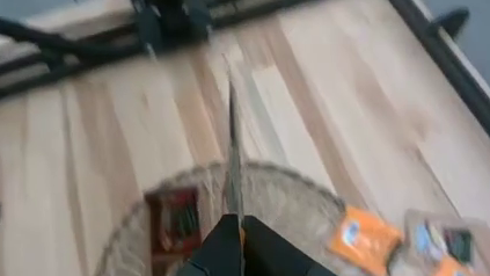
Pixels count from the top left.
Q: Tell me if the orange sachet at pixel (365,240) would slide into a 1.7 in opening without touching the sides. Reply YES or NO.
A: NO
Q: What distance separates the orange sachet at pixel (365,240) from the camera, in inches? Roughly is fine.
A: 19
